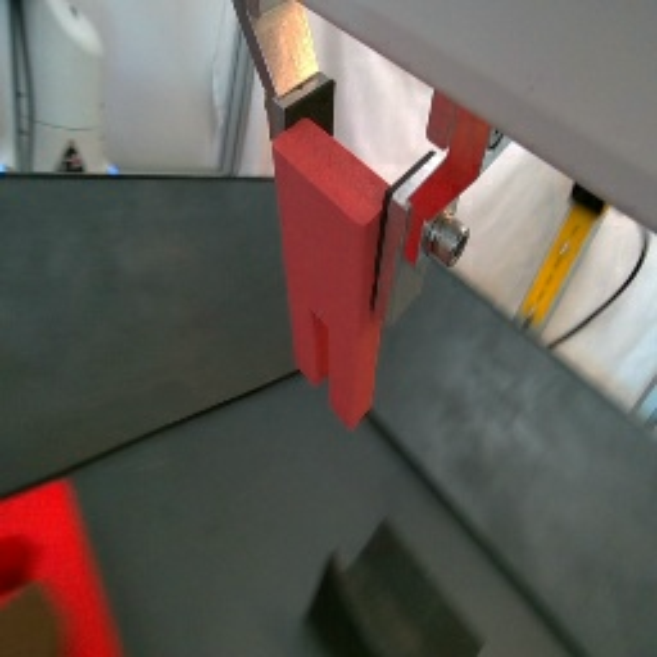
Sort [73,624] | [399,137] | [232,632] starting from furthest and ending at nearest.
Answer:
[399,137] > [232,632] > [73,624]

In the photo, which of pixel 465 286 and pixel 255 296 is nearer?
pixel 255 296

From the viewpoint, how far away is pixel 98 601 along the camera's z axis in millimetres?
271

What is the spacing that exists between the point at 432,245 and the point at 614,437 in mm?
496

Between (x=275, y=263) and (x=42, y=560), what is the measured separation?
1.205 ft

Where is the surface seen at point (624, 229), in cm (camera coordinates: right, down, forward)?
(41.5, -10.4, 54.3)

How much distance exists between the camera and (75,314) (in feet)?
1.270

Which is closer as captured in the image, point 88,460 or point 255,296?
point 88,460

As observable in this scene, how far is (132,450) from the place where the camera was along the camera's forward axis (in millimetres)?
416

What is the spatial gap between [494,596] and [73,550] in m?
0.412

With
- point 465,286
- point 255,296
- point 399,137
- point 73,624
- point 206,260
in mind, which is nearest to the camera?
point 73,624

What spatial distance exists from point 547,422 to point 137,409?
482 mm

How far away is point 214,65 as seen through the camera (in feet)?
3.192

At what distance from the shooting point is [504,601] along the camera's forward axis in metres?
0.439

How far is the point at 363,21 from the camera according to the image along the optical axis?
83 mm

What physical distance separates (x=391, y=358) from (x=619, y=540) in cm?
30.5

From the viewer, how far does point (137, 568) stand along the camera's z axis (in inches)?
13.49

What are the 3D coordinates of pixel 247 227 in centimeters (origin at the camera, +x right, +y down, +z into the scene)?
(-9.7, -10.4, 53.4)

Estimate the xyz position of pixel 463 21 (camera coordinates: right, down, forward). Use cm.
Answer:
(2.5, -4.1, 7.0)

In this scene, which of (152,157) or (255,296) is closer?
(255,296)

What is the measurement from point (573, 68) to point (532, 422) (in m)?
0.511

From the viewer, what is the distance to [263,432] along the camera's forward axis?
0.491 meters

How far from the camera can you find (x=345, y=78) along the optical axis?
774 mm
